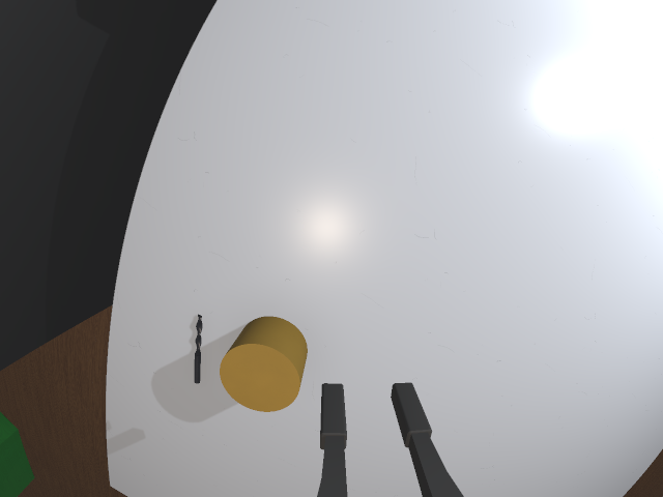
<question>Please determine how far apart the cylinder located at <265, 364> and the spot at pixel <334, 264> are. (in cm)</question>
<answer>9.2 centimeters</answer>
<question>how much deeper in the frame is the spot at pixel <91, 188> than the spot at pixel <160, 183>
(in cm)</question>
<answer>31.9 centimeters</answer>
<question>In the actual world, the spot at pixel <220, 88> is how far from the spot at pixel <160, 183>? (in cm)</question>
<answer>9.4 centimeters</answer>
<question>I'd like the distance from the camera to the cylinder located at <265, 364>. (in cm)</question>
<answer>21.2 centimeters</answer>
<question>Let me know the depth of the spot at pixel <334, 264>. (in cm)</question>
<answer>24.9 centimeters</answer>
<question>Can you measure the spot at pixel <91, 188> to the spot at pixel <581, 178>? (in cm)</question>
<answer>82.6 centimeters</answer>
